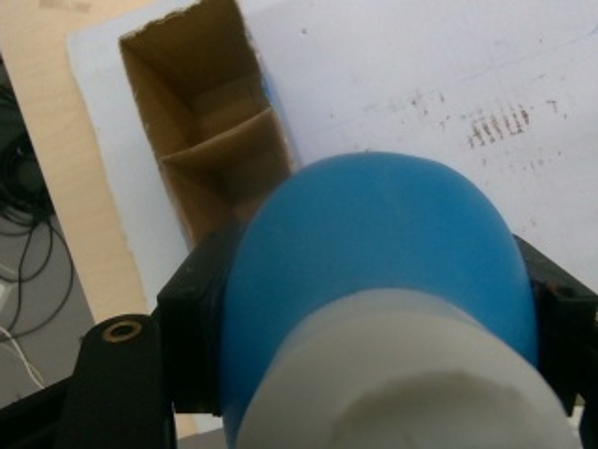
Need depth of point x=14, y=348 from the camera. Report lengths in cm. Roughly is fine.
125 cm

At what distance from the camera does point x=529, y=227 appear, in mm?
453 mm

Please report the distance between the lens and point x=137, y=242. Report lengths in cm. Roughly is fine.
50 cm

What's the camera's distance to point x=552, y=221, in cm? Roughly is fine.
45 cm

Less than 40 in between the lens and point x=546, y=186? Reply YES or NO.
YES

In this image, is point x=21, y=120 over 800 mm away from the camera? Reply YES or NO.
YES

